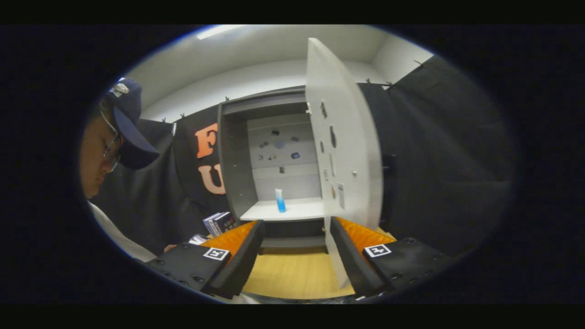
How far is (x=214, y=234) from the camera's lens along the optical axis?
82.5 centimetres

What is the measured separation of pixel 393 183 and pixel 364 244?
3.421 ft

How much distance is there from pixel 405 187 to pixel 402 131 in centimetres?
48.1

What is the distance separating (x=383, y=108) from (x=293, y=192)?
0.97 metres

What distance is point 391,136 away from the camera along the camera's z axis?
0.90 metres

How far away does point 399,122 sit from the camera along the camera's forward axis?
2.881 feet

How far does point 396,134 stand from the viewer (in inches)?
34.97

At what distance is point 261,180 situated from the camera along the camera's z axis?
3.104 ft

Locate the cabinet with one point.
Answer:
(233, 156)

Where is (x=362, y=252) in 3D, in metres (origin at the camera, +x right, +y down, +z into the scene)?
(0.046, 0.065, 0.082)

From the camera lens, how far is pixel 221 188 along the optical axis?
1054 mm

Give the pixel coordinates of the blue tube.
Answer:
(280,200)

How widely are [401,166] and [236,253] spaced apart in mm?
1147

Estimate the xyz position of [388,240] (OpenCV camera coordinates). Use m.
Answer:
(0.073, 0.063, 0.090)

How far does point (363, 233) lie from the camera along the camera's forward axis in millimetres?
109

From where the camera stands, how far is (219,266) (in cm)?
6.1

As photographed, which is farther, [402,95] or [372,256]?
[402,95]

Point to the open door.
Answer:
(343, 137)

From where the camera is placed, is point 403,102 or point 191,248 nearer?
point 191,248
